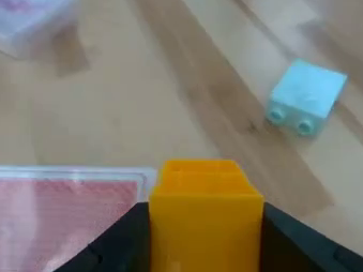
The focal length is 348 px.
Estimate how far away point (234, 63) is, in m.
0.233
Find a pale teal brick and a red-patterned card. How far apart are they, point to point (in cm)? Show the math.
Pale teal brick: pixel (306, 96), depth ≈ 19.0 cm
Red-patterned card: pixel (38, 226), depth ≈ 14.9 cm
Difference in the image plane ≈ 14.6 cm
Depth difference = 19.0 − 14.9 = 4.1 cm
Straight-line distance = √(difference in the image plane² + depth difference²) = √(14.6² + 4.1²) = 15.2 cm
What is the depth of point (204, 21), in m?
0.266
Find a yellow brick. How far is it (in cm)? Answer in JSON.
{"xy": [201, 244], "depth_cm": 9.2}
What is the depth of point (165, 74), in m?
0.231
